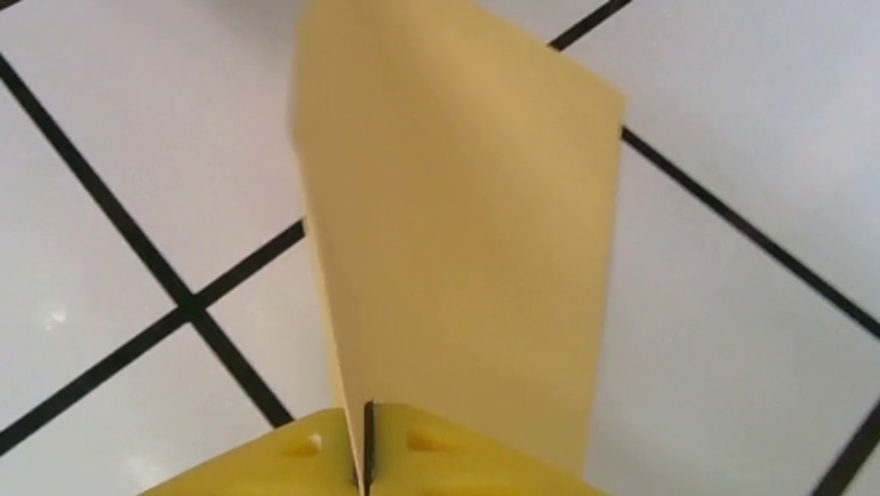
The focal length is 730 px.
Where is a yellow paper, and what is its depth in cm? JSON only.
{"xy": [459, 145], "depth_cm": 16.2}
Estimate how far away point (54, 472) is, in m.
0.123
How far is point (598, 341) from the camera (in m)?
0.140
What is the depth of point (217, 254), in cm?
14.8
